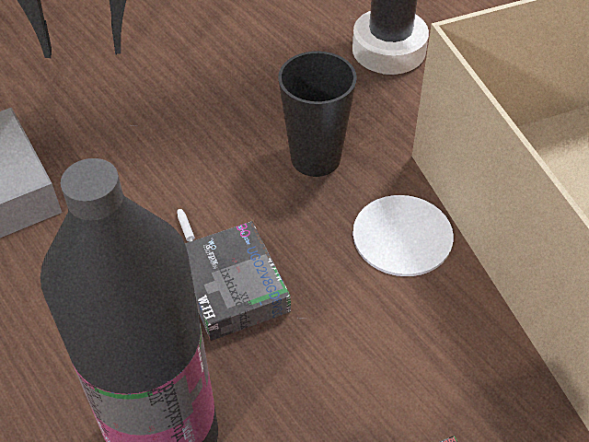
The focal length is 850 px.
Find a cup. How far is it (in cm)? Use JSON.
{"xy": [317, 119], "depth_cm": 78.7}
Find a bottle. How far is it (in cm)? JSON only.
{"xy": [128, 313], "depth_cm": 47.8}
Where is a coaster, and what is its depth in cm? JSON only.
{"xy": [402, 236], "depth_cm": 80.9}
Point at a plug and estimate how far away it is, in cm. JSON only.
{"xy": [185, 226], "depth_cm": 81.3}
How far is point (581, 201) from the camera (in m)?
0.84
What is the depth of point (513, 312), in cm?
75.7
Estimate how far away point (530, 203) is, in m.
0.67
